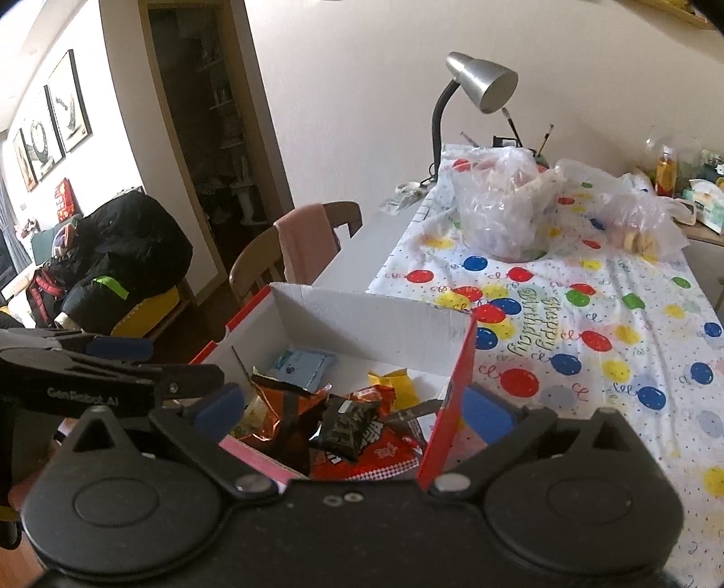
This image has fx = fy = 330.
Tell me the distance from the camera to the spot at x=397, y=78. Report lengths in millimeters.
889

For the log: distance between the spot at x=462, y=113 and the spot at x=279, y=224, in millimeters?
657

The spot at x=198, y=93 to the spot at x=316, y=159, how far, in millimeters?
2178

